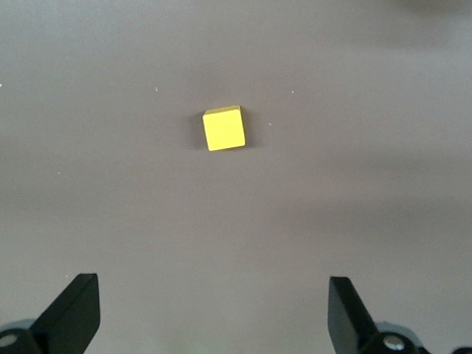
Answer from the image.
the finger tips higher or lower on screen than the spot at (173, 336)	higher
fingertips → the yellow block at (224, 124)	361 millimetres
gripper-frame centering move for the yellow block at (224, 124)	left: 11 millimetres, up: 44 millimetres
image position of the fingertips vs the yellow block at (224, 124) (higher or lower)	lower
